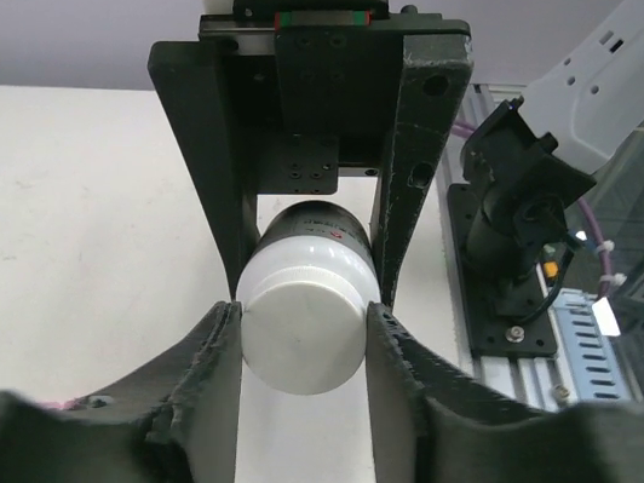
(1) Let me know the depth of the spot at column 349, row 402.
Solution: about 35.5 centimetres
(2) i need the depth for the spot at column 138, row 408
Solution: about 6.8 centimetres
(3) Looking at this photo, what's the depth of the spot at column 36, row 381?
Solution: about 35.8 centimetres
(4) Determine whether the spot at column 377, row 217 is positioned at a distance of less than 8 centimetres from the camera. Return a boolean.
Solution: false
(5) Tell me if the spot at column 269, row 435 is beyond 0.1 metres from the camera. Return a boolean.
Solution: true
